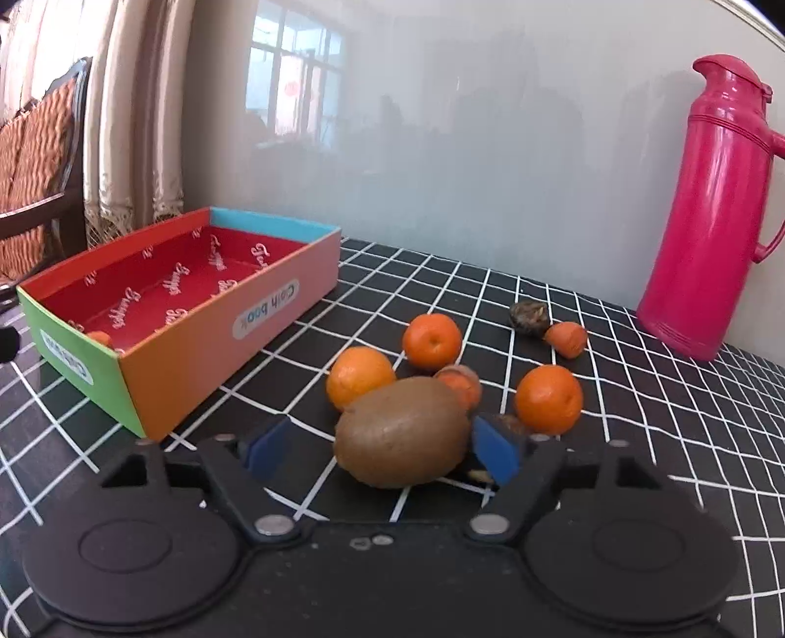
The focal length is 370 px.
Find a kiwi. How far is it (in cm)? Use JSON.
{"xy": [405, 433], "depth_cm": 14.8}
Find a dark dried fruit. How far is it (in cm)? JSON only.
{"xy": [530, 320], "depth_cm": 30.6}
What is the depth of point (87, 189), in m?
0.459
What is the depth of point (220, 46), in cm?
45.7
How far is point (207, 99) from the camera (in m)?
0.513
